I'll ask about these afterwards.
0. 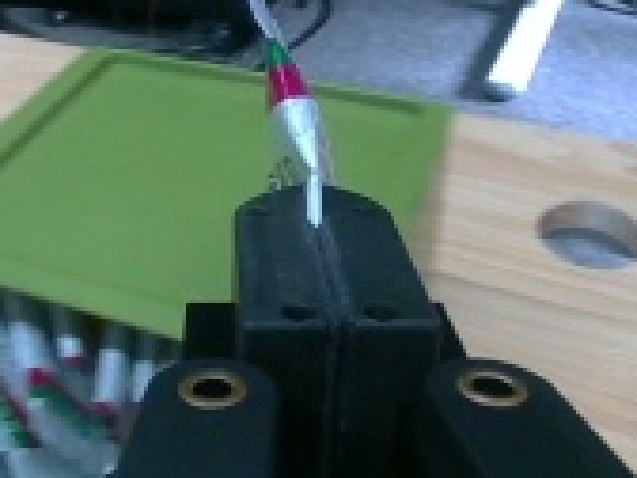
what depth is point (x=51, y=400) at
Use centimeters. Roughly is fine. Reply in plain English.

The scene depth at point (x=51, y=400) is 22 cm.

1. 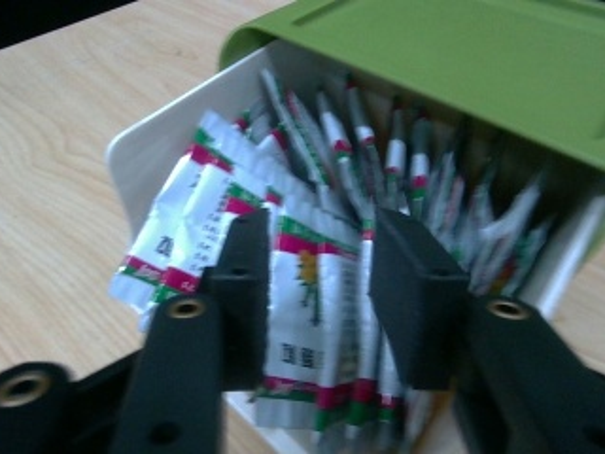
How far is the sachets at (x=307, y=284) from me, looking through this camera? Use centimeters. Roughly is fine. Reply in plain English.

Judging by eye, the sachets at (x=307, y=284) are 15 cm from the camera.

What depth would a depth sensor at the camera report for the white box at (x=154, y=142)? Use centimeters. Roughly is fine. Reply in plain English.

In this image, the depth of the white box at (x=154, y=142) is roughly 15 cm.

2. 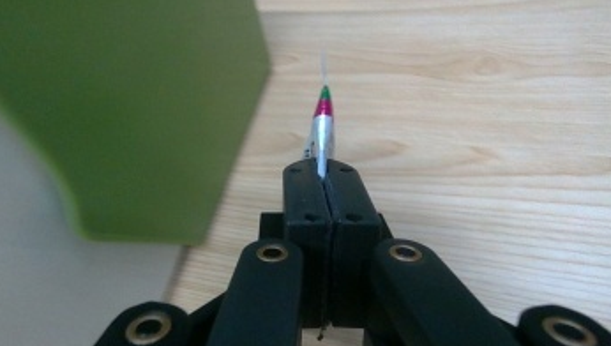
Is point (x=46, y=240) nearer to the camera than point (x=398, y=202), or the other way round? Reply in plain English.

Checking point (x=398, y=202) against point (x=46, y=240), the one with less depth is point (x=46, y=240).

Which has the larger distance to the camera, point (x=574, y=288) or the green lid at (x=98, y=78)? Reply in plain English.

Between point (x=574, y=288) and the green lid at (x=98, y=78), the more distant from the lens is point (x=574, y=288).

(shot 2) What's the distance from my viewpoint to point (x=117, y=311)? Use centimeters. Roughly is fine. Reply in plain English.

Measured from the camera, point (x=117, y=311) is 12 cm away.

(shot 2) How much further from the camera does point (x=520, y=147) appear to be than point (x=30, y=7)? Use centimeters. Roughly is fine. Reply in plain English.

The depth gap between point (x=30, y=7) and the farther point (x=520, y=147) is 10 cm.

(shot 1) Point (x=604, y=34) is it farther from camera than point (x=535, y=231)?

yes

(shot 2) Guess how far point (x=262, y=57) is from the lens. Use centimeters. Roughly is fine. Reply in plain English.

Point (x=262, y=57) sits 21 cm from the camera.

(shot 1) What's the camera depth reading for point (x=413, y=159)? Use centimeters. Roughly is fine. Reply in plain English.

Seen from the camera, point (x=413, y=159) lies at a depth of 17 cm.

